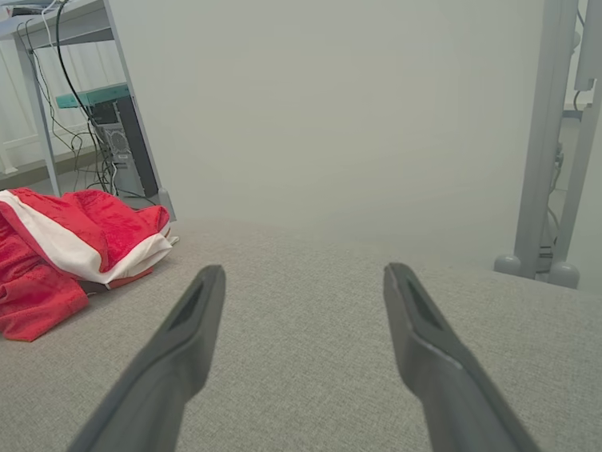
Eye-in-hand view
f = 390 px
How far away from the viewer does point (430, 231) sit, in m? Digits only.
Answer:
0.704
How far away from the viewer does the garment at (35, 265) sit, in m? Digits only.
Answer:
0.370
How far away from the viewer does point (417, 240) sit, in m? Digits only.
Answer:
0.729
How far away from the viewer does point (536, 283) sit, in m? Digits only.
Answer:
0.350
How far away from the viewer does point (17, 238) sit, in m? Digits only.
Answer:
0.373
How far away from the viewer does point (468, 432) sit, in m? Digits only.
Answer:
0.064
